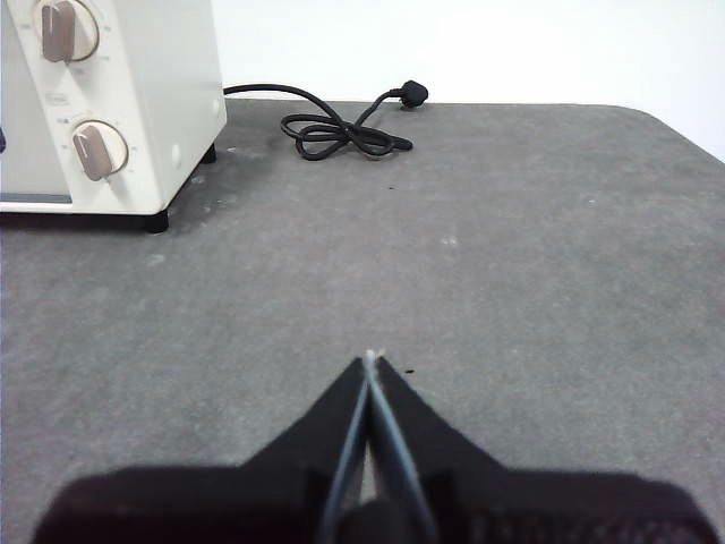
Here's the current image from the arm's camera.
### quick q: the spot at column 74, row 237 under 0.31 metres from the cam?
nope

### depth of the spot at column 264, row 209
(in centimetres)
about 44.8 centimetres

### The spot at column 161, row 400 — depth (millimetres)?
about 269 millimetres

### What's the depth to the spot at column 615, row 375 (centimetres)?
about 29.3 centimetres

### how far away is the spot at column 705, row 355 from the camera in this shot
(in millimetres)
about 308 millimetres

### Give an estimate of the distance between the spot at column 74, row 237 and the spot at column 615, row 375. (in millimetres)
about 394 millimetres

